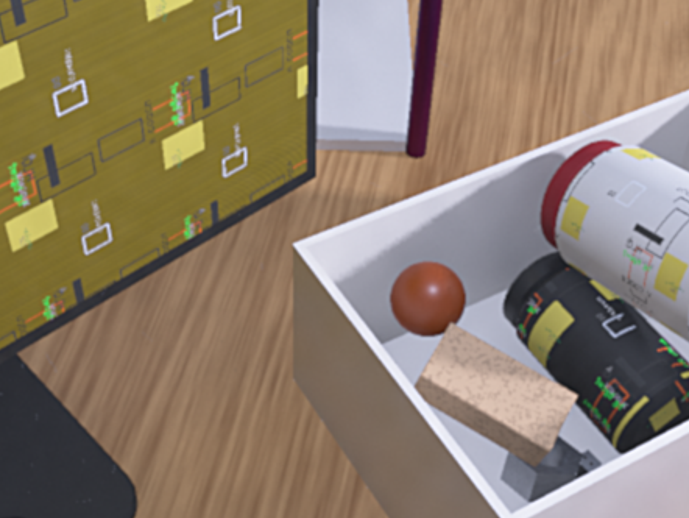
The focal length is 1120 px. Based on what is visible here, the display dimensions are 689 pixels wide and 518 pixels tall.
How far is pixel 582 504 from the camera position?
0.522 m

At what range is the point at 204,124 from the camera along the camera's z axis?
59.8 centimetres

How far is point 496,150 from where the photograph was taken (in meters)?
0.853

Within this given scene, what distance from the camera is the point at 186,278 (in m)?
0.753

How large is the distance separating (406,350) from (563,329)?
0.106 metres

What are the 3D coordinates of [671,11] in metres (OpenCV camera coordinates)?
(0.286, -0.216, 0.989)

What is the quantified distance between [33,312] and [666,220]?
33.5 centimetres

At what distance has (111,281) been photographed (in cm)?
61.6

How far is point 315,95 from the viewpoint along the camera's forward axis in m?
0.652

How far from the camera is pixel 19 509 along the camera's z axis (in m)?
0.616

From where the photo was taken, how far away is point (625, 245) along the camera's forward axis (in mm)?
603

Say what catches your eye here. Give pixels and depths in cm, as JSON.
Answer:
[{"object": "nut", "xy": [543, 476], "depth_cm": 60.6}, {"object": "box", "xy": [494, 395], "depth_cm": 59.8}, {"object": "ball", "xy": [427, 298], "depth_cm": 61.0}, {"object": "jar", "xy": [602, 353], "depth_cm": 63.9}]

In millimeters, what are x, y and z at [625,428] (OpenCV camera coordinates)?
(157, 94, 624)
